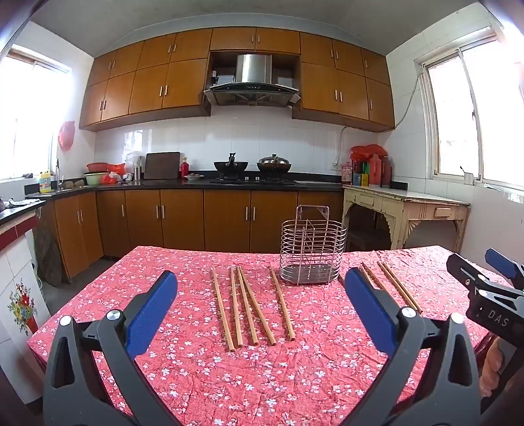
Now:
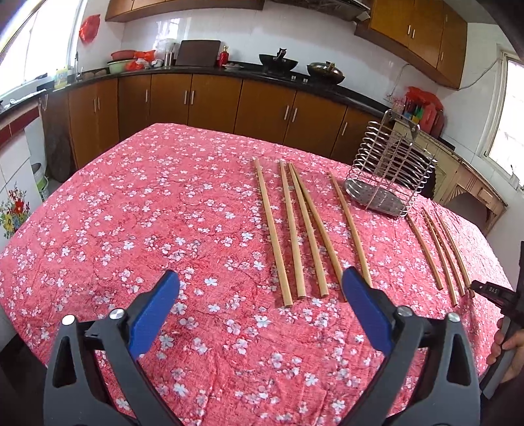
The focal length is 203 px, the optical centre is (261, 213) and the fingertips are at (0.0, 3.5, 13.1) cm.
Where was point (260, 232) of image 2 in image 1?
[215, 315]
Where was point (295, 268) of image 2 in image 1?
[236, 332]
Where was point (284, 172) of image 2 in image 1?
[233, 275]
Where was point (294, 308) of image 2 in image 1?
[236, 351]
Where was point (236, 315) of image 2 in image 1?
[202, 357]
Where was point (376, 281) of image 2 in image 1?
[299, 331]
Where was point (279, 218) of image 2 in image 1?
[228, 306]
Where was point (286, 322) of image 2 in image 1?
[231, 359]
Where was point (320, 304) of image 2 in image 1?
[253, 348]
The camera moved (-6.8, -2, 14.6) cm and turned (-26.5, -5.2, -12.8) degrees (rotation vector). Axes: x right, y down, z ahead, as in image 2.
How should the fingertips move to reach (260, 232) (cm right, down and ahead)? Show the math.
Same point in image 1: (215, 315)
Lens distortion: too large to triangulate
Depth by eye ≈ 22.1 cm
Right of the camera = (x - centre x) × depth / focal length = (260 - 261) × 22.1 / 203 = -0.1 cm
Down from the camera = (y - centre y) × depth / focal length = (232 - 213) × 22.1 / 203 = 2.1 cm
From the fingertips = (right, down, depth) - fingertips = (-0.1, 2.1, 22.1) - (0.0, 3.5, 13.1) = (-0.1, -1.4, 9.0) cm
If I closed now, would that point be between the fingertips? no
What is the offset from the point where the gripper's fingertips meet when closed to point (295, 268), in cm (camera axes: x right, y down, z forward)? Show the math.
Same point in image 1: (236, 332)
Lens distortion: too large to triangulate
Depth by eye ≈ 18.6 cm
Right of the camera ≈ 3.2 cm
Down from the camera ≈ 5.3 cm
From the fingertips = (right, down, depth) - fingertips = (3.2, 5.3, 18.6) - (0.0, 3.5, 13.1) = (3.2, 1.8, 5.5) cm
If I closed now, would that point be between the fingertips? no
